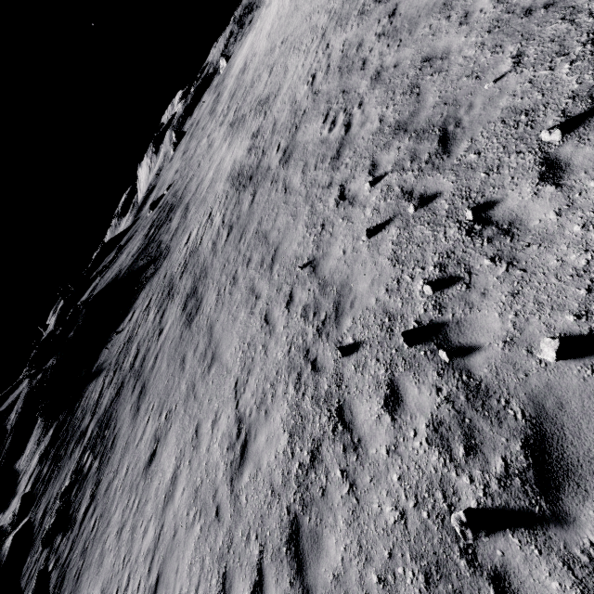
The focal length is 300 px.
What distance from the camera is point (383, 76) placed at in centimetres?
927

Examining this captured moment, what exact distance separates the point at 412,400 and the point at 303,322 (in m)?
3.37

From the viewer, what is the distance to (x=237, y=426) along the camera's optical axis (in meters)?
7.67

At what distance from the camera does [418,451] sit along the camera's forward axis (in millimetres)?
4152

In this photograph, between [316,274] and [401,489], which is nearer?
[401,489]

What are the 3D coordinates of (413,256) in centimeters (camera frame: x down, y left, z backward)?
(-76, -220, -561)

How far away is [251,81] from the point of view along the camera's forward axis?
3212cm

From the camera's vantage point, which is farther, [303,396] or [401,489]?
[303,396]

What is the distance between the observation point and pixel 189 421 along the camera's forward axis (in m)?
9.77

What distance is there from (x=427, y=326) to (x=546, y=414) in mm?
1842

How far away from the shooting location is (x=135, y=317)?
74.0 ft

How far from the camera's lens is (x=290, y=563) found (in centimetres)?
493

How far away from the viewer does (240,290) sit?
1103cm

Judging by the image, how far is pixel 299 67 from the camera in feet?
58.1

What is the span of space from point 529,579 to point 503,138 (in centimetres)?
610

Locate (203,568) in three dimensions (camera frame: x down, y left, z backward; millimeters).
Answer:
(5863, 2014, -6414)

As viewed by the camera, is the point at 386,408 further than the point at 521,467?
Yes

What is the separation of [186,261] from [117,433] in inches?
415

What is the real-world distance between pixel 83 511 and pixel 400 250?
17.6 meters

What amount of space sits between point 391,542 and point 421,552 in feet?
1.40

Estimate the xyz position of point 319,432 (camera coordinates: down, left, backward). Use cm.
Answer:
(254, -43, -559)

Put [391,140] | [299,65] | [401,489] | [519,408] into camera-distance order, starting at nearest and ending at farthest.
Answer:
[519,408] < [401,489] < [391,140] < [299,65]

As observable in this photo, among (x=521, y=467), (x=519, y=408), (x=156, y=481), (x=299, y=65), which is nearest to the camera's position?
(x=521, y=467)
